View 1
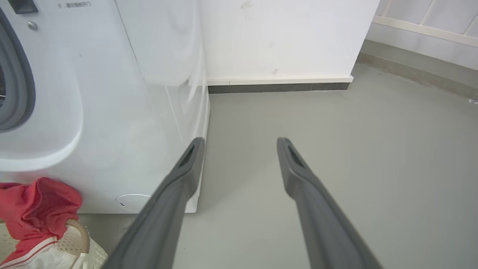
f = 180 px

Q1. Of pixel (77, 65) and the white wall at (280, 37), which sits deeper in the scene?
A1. white wall at (280, 37)

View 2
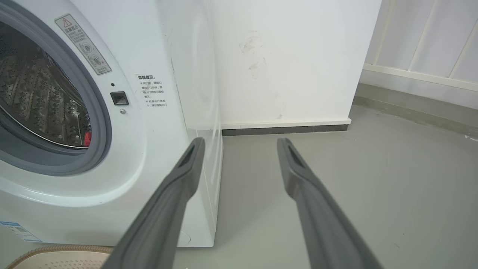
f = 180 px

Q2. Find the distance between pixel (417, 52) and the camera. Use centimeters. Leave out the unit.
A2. 108.6

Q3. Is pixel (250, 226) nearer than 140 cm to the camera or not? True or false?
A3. true

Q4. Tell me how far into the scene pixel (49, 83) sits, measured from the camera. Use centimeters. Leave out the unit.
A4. 61.3

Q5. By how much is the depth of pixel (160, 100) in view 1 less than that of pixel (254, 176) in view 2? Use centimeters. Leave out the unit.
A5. 52.4

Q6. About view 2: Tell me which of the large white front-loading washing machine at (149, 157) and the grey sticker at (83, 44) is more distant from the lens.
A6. large white front-loading washing machine

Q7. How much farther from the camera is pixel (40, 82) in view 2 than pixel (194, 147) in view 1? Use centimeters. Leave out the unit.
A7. 48.0

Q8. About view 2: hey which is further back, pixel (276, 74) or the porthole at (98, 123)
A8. pixel (276, 74)

